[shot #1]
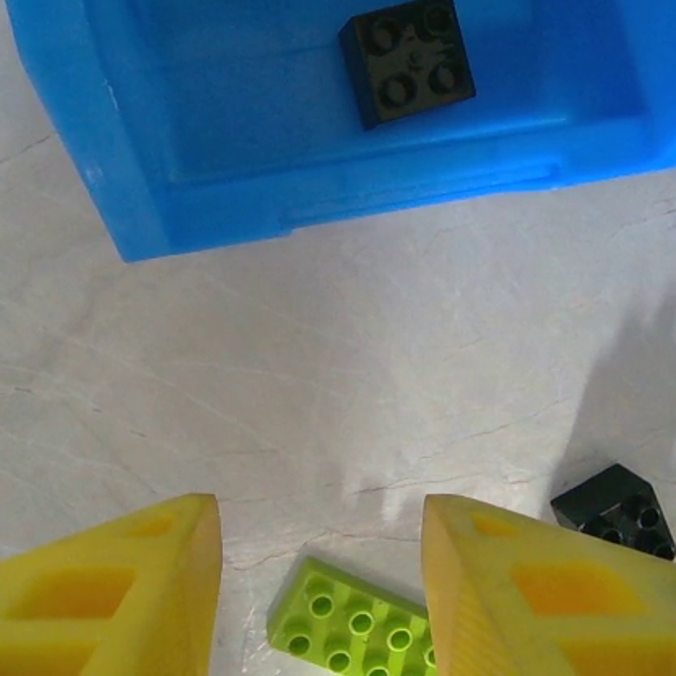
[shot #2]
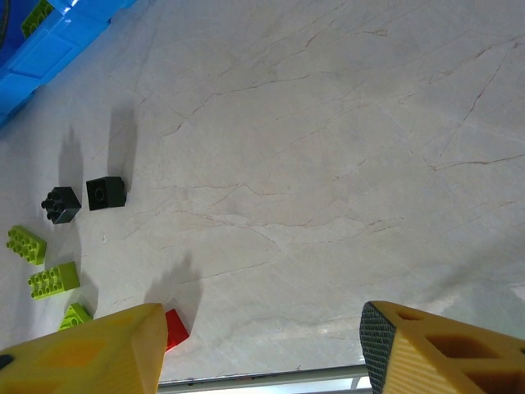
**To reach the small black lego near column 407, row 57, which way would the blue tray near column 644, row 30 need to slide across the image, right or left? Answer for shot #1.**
Left.

